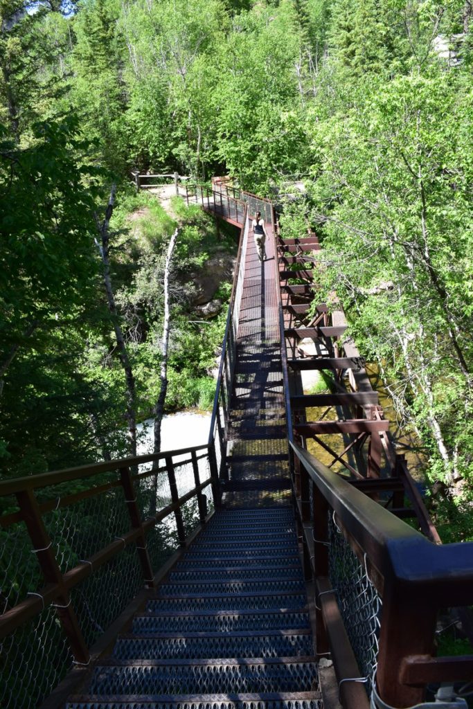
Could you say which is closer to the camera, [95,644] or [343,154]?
[95,644]

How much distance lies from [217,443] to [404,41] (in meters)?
33.8

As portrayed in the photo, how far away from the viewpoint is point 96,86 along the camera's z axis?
31281mm

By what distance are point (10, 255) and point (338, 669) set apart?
6.18 m

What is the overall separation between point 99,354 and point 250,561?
1046cm

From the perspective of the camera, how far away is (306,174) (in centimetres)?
2739

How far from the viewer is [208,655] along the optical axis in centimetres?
318

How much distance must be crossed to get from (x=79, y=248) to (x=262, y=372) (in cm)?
619

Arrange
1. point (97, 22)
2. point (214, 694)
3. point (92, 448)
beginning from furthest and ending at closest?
1. point (97, 22)
2. point (92, 448)
3. point (214, 694)

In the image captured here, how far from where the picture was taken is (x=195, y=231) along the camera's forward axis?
27547 mm

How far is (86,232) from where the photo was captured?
23.9 feet

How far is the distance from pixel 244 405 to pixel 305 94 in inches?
1221

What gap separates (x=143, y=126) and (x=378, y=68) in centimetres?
1599

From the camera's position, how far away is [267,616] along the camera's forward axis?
3639 millimetres

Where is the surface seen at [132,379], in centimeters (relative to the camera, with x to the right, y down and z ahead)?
(-266, 65, 1248)

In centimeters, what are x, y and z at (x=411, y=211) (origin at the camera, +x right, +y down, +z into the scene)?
(365, -299, 1022)

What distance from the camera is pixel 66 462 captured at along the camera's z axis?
7516 mm

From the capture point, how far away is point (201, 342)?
78.6ft

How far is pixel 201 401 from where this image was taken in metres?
21.6

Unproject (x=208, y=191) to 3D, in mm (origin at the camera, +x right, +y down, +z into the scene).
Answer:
(-1676, -9868, 29547)

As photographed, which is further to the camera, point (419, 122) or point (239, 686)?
point (419, 122)

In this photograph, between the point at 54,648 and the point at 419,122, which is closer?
the point at 54,648

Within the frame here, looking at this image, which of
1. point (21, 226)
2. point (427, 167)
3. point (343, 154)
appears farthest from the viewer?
point (343, 154)
